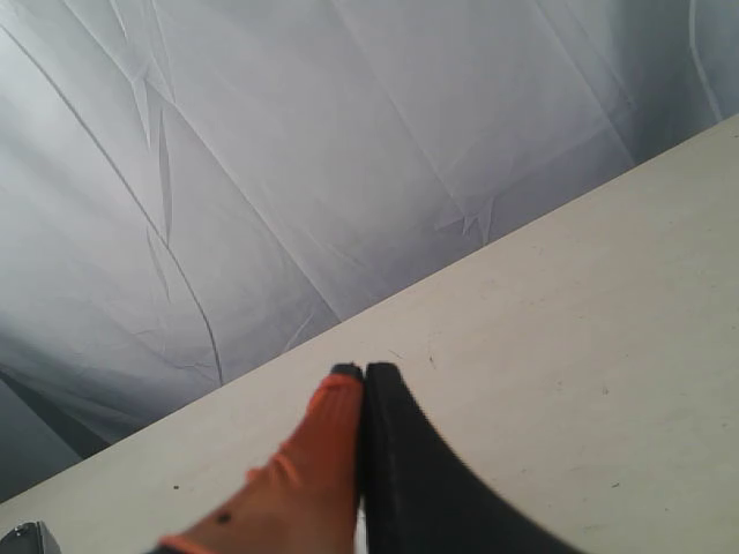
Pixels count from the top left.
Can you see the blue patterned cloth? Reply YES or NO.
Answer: NO
